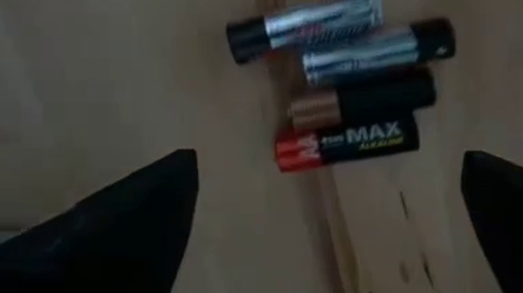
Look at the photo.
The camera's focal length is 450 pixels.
[request] Work out how the tool tip must move in its own frame to touch the copper-topped battery at [399, 93]. Measure in mm.
[reply] Right: 25 mm / up: 3 mm / forward: 41 mm.
